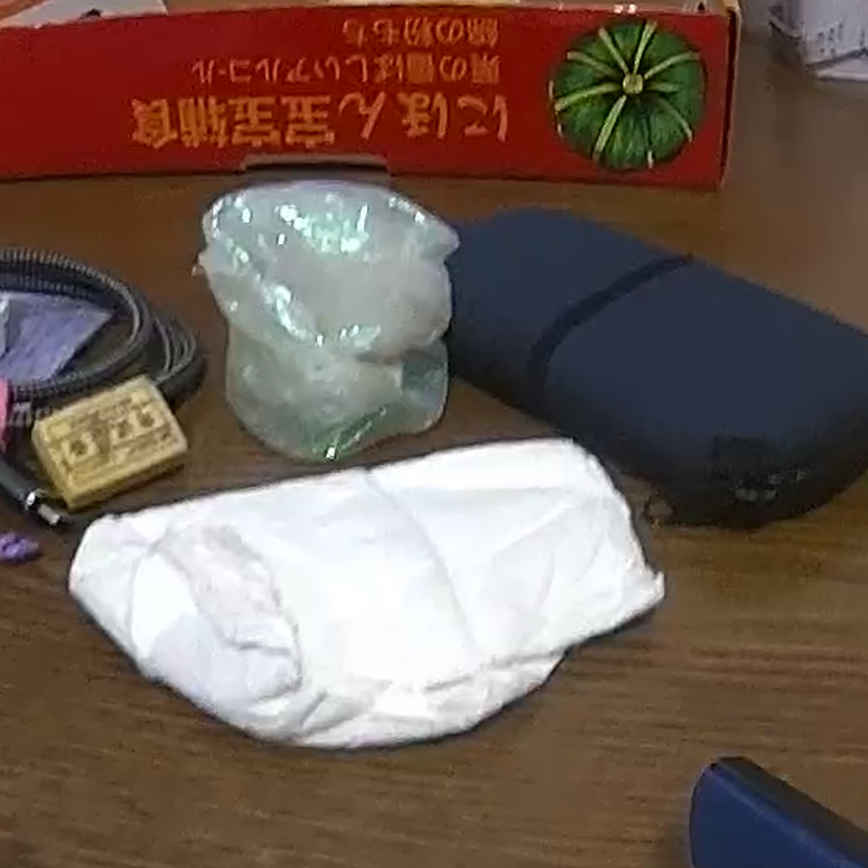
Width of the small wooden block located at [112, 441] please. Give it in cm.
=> approximately 3.3cm
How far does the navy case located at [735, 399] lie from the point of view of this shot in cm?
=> approximately 24.1cm
